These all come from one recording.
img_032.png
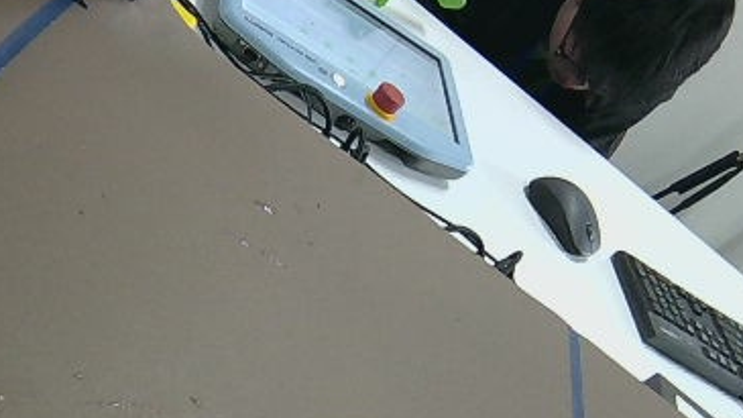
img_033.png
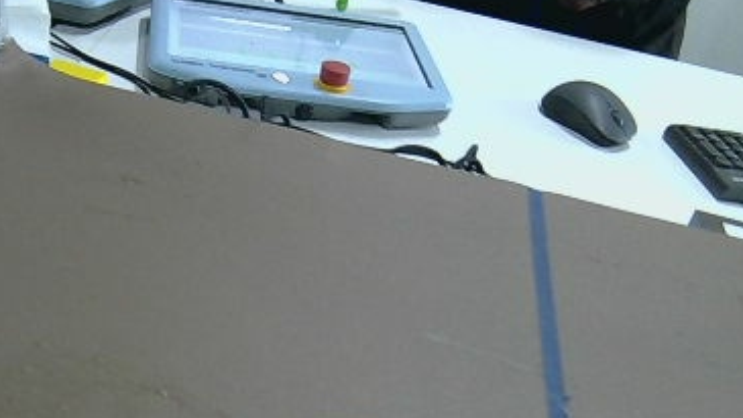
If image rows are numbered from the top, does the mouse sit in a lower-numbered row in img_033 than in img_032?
yes

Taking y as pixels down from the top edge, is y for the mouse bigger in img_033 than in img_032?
no

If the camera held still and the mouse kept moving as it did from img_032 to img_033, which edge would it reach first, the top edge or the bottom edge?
the top edge

